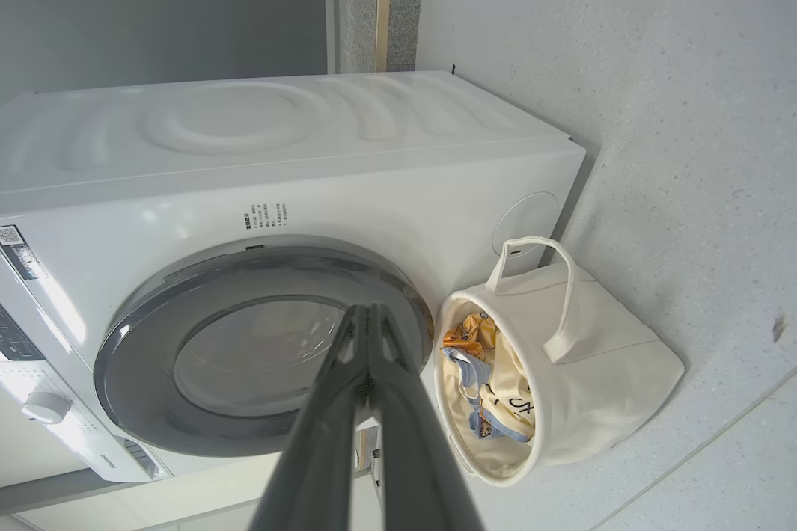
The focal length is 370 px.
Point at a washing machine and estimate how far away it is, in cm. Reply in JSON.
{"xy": [147, 236], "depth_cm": 39.9}
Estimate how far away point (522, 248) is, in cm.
50.2
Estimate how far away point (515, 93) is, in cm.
68.5
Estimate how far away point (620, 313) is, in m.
0.479
